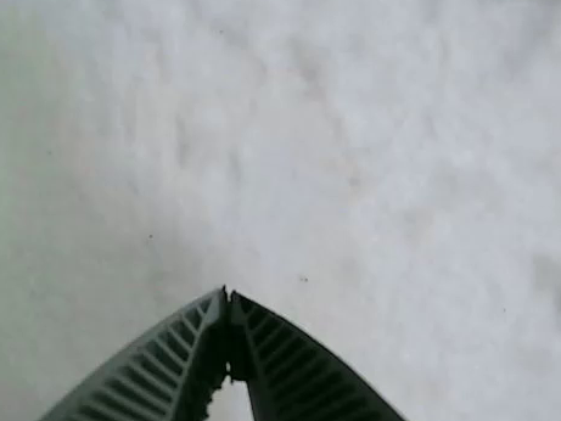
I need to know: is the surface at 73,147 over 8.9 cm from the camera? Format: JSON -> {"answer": true}
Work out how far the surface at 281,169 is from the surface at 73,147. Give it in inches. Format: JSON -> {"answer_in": 2.8}
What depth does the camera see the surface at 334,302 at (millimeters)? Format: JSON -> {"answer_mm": 157}
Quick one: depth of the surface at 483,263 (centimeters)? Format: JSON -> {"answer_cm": 14.8}
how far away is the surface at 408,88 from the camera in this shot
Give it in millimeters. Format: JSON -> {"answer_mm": 152}
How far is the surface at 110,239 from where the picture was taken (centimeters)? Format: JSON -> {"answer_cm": 17.5}
